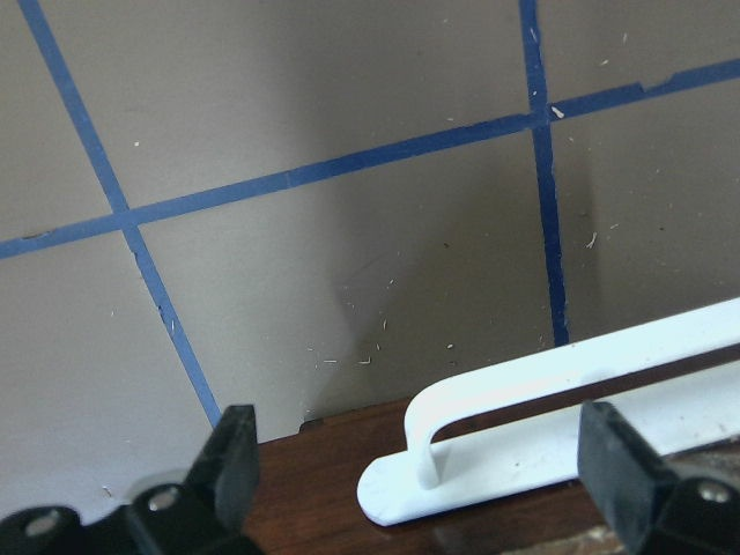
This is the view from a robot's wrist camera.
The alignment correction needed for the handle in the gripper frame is 0.085 m to the right and 0.014 m up.
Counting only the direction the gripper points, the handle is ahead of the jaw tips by 0.024 m.
